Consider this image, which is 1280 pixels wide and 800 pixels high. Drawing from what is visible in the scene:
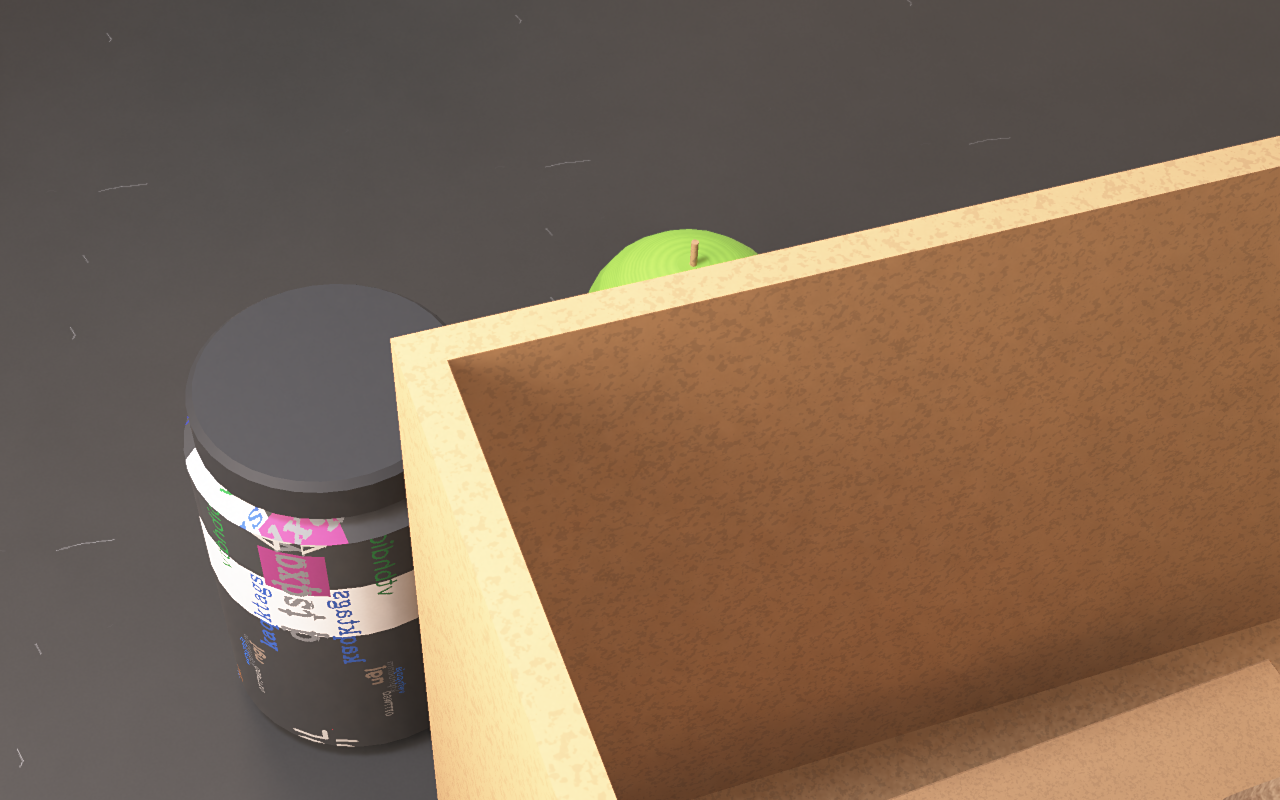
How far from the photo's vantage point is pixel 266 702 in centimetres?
53.4

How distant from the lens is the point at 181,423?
0.626m

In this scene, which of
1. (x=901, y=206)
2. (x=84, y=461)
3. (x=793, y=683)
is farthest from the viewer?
(x=901, y=206)

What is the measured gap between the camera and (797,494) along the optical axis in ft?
1.413

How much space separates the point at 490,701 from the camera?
1.113 ft

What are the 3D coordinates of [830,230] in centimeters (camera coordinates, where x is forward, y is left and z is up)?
(70.5, -7.6, 6.8)

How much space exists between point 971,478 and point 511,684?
0.602 feet

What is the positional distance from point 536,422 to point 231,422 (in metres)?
0.119

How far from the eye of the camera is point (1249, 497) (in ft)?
1.683

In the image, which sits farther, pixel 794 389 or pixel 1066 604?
pixel 1066 604

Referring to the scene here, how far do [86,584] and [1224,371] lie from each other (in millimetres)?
362

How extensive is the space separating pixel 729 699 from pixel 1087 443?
12.2 cm

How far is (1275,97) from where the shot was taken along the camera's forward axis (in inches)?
30.37

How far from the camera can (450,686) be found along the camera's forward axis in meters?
0.399

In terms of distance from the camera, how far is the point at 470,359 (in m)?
0.354

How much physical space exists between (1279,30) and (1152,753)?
418mm

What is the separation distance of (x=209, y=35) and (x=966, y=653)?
0.448m

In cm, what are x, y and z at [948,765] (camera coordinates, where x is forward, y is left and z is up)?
(54.2, -9.5, -11.3)

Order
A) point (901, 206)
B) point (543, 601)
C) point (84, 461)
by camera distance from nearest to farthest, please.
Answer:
point (543, 601) < point (84, 461) < point (901, 206)

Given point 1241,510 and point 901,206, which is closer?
point 1241,510

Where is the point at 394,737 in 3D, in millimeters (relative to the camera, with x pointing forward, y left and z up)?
(536, 75, -103)

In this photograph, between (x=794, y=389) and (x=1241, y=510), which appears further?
(x=1241, y=510)

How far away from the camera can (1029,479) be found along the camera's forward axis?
463 mm
